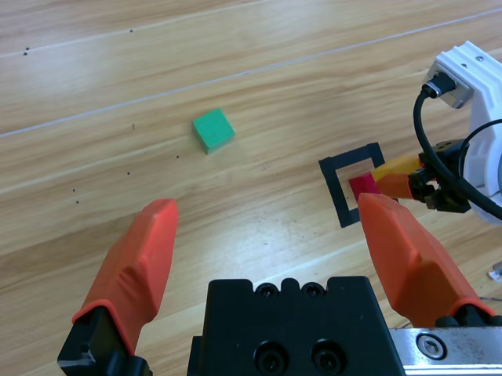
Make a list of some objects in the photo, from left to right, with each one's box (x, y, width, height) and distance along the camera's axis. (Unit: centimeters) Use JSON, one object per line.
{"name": "green cube", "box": [193, 109, 42, 45], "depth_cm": 38.6}
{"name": "black square tape outline", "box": [318, 143, 67, 85], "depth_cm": 45.2}

